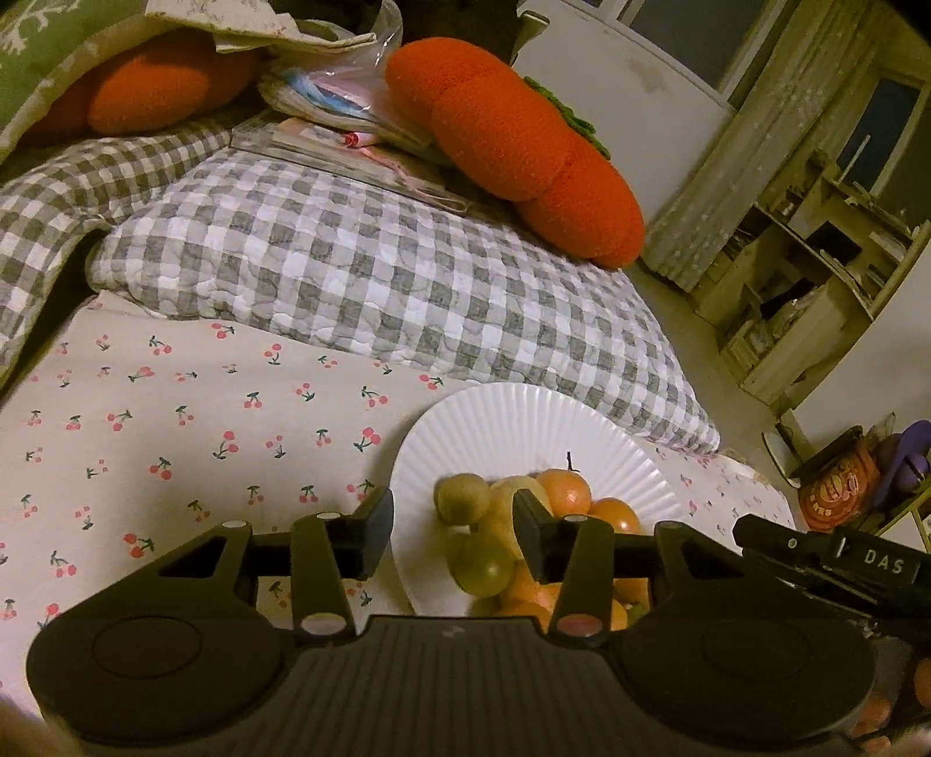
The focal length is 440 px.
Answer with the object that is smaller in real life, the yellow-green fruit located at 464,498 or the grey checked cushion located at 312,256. yellow-green fruit
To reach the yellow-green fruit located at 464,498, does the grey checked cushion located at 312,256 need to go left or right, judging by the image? right
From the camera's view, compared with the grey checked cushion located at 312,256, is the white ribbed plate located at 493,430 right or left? right
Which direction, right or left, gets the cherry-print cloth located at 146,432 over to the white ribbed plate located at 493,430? right
